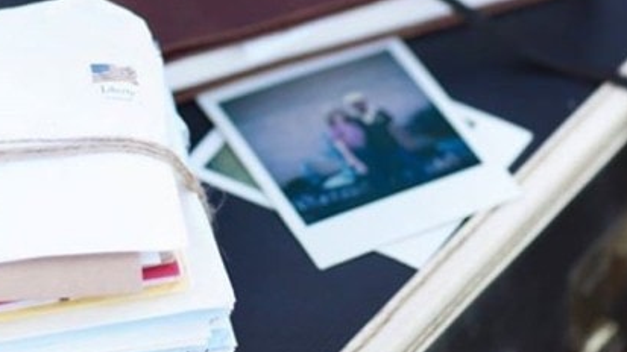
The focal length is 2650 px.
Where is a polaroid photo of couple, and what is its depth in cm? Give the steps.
Position in the image: (357, 150)
Endpoints: (199, 102), (518, 190)
Span in pixels = √((518 − 199)² + (190 − 102)²) = 331 px
Real span ≈ 8.7 cm
Distance = focal length × real span / span in pixels = 2650 × 8.7 / 331 = 69.7 cm
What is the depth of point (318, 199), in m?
0.682
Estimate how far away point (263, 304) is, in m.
0.657
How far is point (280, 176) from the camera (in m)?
0.687
